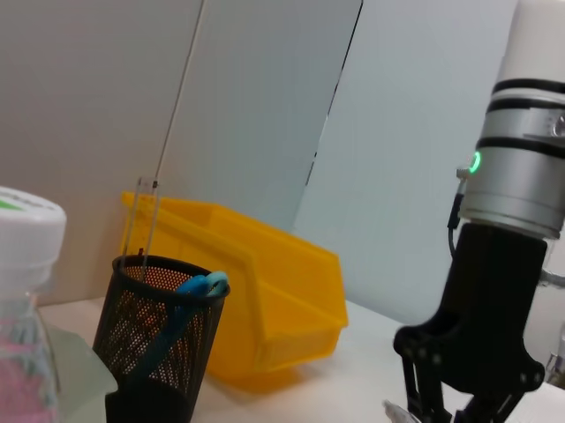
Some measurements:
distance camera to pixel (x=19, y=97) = 434 millimetres
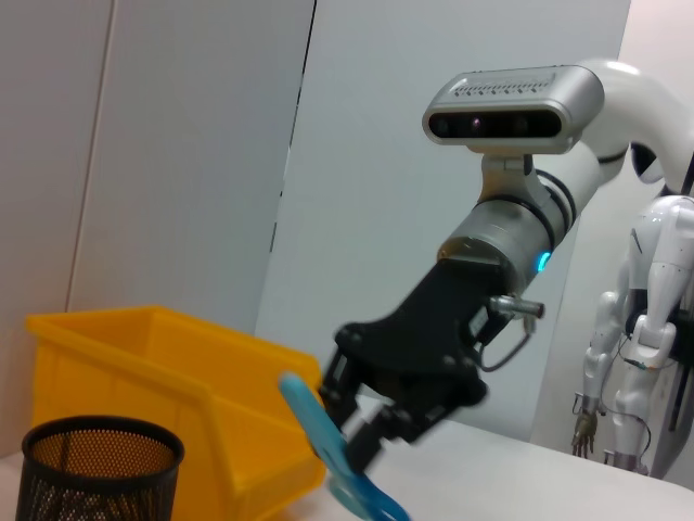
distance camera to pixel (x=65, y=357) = 500 millimetres
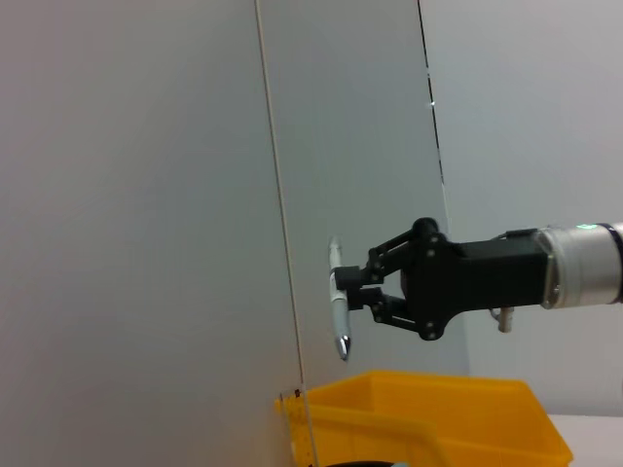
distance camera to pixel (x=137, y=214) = 498 millimetres
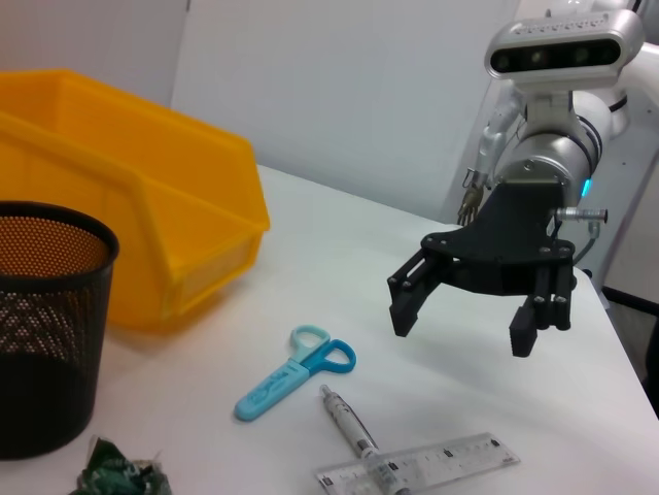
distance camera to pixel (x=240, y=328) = 475 millimetres
